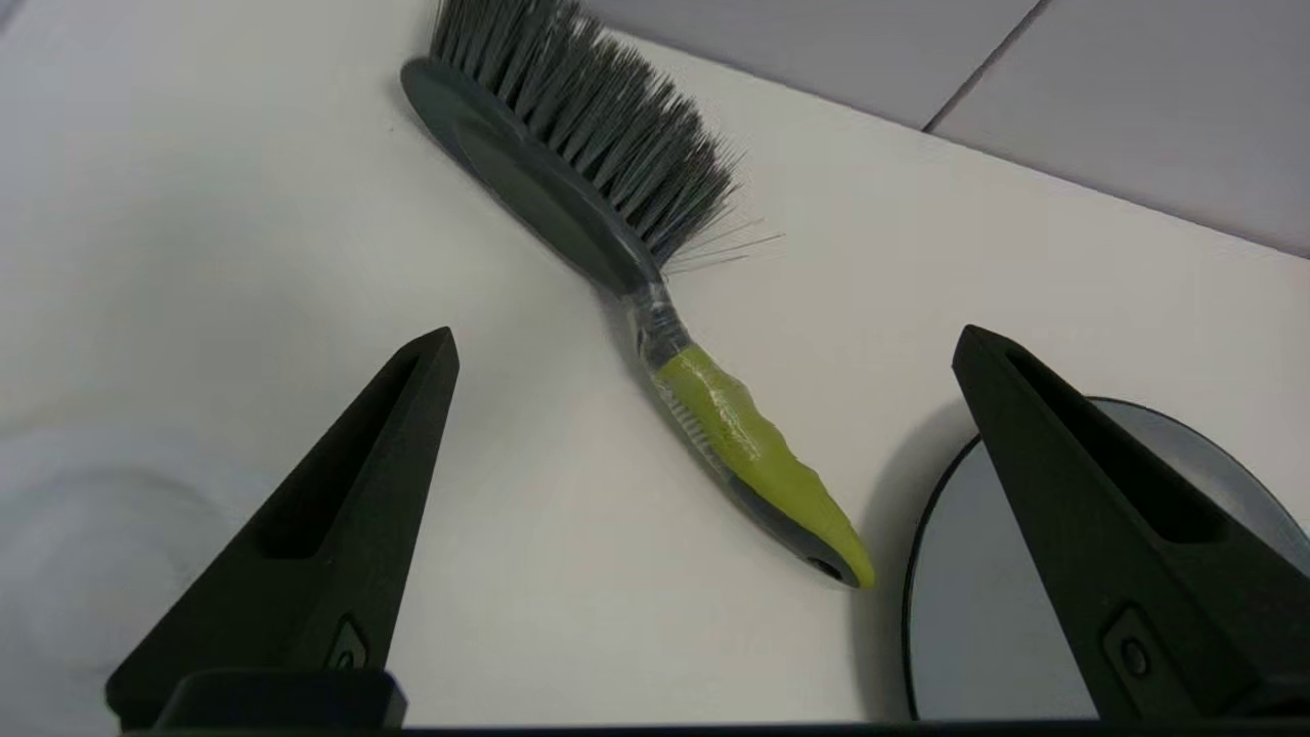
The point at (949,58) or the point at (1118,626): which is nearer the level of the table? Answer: The point at (949,58)
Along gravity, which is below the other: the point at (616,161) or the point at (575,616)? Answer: The point at (575,616)
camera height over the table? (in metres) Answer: About 0.258m
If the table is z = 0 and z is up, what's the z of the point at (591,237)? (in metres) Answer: About 0.035m
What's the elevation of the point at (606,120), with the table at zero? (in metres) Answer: About 0.049m
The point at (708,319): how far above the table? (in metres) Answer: About 0.000m
